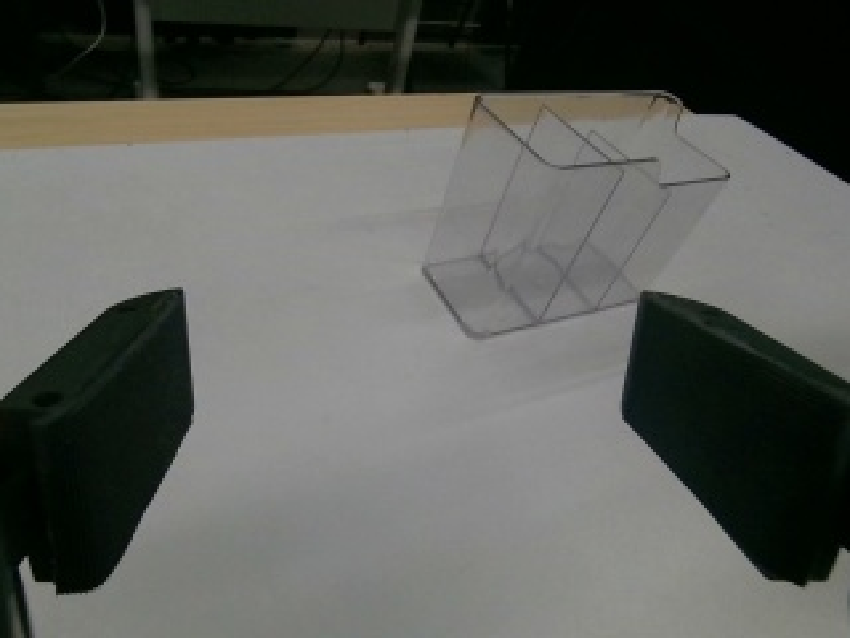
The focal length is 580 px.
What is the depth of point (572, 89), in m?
1.356
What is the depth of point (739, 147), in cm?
54.3
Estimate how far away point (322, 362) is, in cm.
26.9
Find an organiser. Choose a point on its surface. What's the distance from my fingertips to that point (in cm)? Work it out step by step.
Where the fingertips would meet: at (423, 329), depth ≈ 11.2 cm
Organiser: at (564, 211), depth ≈ 24.7 cm
Forward = object depth - fingertip depth = 24.7 - 11.2 = 13.5 cm
Right of the fingertips ≈ 7.3 cm
Down from the fingertips ≈ -4.8 cm
Distance = sqrt(forward^2 + right^2 + down^2) = sqrt(13.5^2 + 7.3^2 + (-4.8)^2) = 16.1 cm
